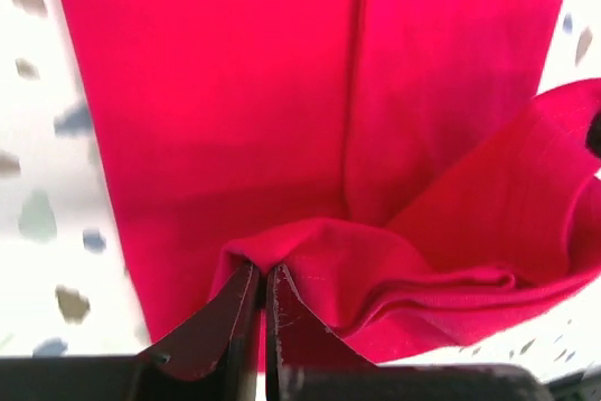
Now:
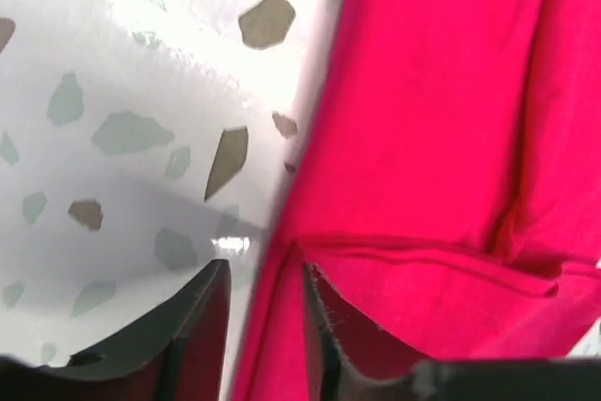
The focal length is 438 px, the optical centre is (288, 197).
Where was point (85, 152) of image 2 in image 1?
out of view
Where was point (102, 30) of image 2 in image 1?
out of view
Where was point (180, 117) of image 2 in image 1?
out of view
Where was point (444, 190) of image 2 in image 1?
out of view
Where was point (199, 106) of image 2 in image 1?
out of view
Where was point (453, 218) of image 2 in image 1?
out of view
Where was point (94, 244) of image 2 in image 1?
out of view
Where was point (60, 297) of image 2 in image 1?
out of view
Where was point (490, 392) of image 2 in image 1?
on the gripper
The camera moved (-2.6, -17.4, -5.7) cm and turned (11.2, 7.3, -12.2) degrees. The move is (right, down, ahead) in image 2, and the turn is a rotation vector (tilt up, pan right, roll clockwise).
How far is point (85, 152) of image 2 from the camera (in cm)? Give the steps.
In image 1: out of view, so can't triangulate
Depth by eye ≈ 12.4 cm
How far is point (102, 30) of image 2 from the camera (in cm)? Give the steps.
In image 1: out of view, so can't triangulate
Depth by eye ≈ 11.4 cm
